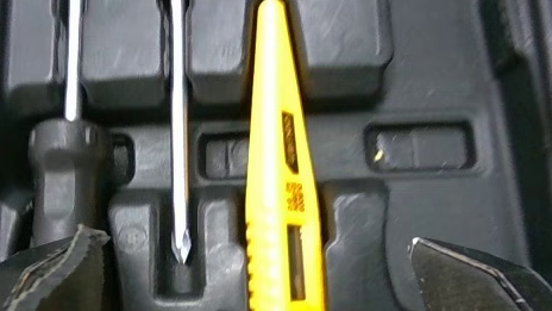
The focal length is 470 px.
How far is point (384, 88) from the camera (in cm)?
12.5
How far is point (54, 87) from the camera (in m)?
0.121
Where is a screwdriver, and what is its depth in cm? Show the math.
Position in the image: (286, 277)
Edges: (247, 215), (318, 212)
Size in pixels = √((318 − 247)² + (215 − 212)²) = 71 px
True size ≈ 1.7 cm
Distance from the camera = focal length × true size / size in pixels = 470 × 1.7 / 71 = 11.3 cm
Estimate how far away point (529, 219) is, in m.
0.114
